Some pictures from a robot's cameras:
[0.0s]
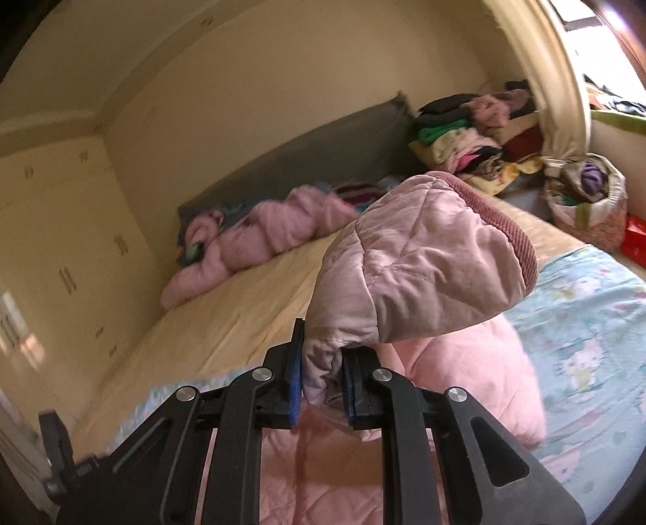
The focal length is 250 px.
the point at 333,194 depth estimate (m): 1.16
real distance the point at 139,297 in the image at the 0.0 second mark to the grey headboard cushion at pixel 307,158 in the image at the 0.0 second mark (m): 2.15
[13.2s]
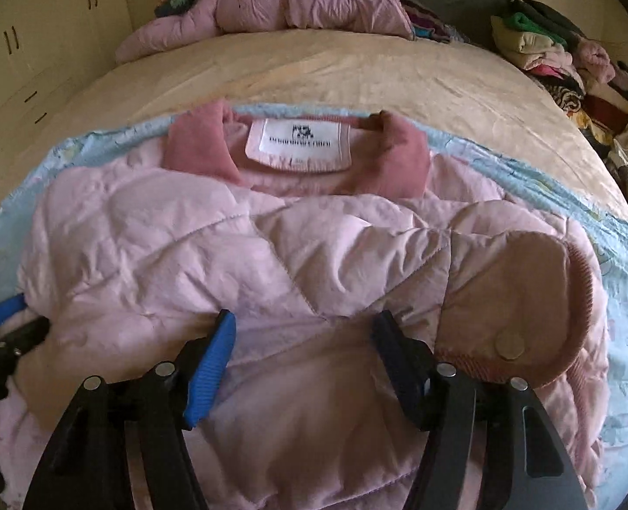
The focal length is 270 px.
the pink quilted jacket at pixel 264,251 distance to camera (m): 0.11
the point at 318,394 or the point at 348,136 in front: point at 318,394
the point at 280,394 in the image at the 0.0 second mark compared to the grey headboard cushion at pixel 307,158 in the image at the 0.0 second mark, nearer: point at 280,394 in the image at the 0.0 second mark
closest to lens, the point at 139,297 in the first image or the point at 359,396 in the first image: point at 359,396 in the first image
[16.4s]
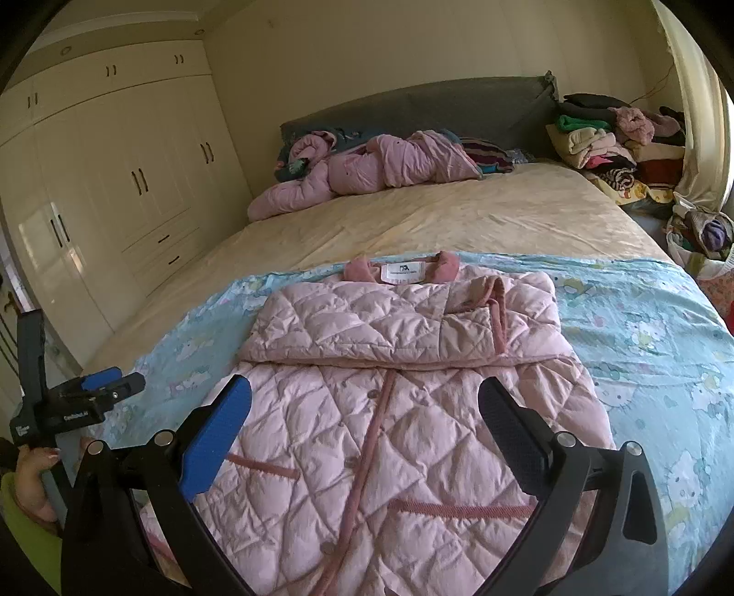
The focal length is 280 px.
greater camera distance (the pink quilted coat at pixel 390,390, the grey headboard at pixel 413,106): grey headboard
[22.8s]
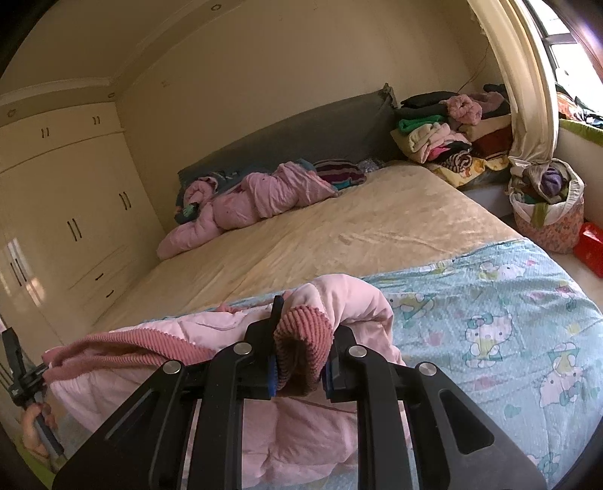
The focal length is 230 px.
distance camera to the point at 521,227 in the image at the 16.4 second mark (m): 0.70
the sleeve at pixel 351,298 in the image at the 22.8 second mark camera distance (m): 0.10
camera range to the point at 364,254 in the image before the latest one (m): 0.78
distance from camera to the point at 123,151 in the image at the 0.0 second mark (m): 2.00
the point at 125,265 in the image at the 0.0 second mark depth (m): 1.99
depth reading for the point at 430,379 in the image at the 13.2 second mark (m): 0.07
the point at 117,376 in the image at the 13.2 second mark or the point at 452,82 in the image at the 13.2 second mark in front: point at 117,376 in the image at the 13.2 second mark
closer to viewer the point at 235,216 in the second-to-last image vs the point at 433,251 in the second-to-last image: point at 433,251 in the second-to-last image
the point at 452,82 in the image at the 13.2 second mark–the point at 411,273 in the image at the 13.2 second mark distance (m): 0.58
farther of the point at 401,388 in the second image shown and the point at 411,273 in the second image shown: point at 411,273 in the second image shown
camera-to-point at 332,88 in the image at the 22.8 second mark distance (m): 1.74
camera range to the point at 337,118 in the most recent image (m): 1.70
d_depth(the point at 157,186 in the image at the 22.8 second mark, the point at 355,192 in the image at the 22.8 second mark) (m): 1.17
